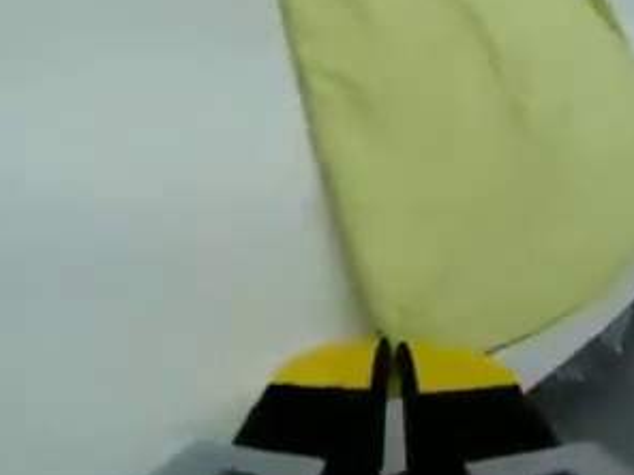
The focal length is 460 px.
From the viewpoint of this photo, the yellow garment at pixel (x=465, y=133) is 0.182 metres away.
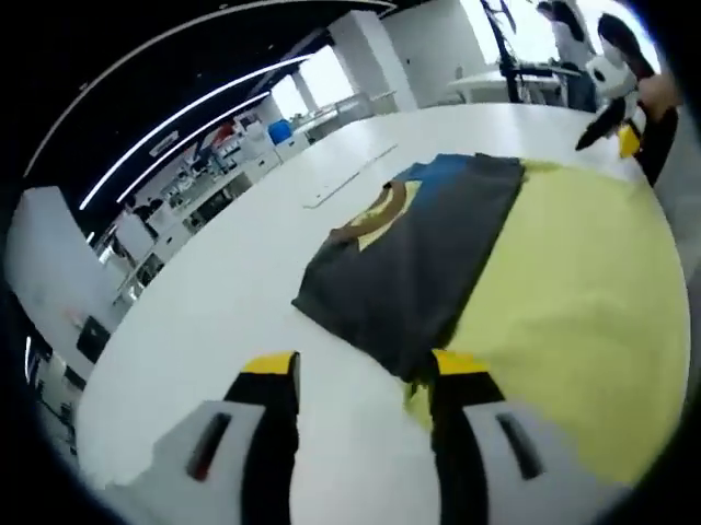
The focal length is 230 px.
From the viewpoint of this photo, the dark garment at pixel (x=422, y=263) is 0.210 metres away.
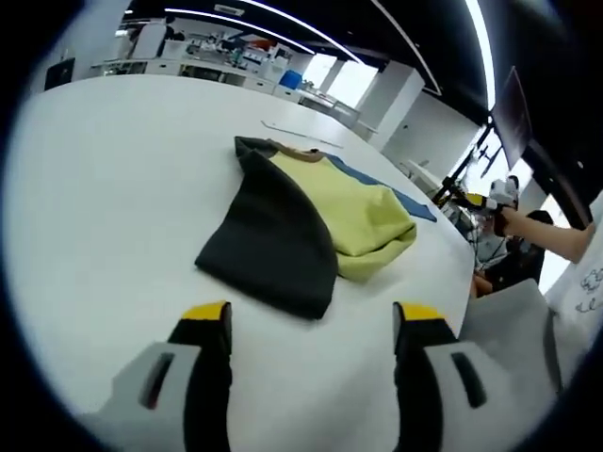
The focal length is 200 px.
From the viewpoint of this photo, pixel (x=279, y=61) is 1.918 metres away.
